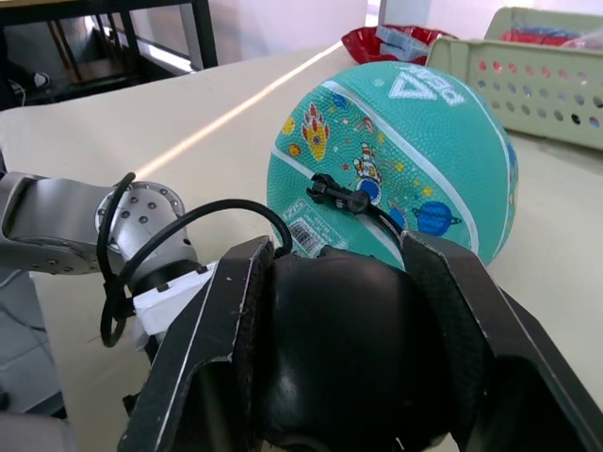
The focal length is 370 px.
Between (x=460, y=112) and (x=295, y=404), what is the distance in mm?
191

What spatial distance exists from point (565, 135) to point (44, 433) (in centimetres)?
67.3

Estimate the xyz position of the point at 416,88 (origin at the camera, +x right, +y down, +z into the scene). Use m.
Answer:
(0.064, -0.075, 0.210)

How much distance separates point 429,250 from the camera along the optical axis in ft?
0.259

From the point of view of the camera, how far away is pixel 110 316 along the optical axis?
0.220 m

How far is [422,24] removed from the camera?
88.9 cm

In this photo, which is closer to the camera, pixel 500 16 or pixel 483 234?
pixel 483 234

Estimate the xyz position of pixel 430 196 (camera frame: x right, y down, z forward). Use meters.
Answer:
(0.067, -0.013, 0.196)

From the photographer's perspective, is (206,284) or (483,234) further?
(483,234)

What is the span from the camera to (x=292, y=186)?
0.848 feet

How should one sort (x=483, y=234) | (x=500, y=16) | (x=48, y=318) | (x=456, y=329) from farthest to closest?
(x=500, y=16) → (x=48, y=318) → (x=483, y=234) → (x=456, y=329)

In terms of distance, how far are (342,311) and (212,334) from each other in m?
0.025

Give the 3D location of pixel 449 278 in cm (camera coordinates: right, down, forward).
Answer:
(2.7, 1.1, 6.8)

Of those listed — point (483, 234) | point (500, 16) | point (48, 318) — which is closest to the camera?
point (483, 234)

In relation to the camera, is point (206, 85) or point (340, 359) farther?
point (206, 85)

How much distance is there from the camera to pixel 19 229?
224 mm

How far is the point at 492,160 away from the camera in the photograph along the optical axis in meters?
0.206

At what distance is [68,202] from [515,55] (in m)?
0.497

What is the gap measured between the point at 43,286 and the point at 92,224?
0.122 m

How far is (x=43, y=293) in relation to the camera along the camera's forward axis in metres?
0.303

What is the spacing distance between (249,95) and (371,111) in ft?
1.528

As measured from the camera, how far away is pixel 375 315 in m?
0.071

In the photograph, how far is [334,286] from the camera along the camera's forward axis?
2.96 inches
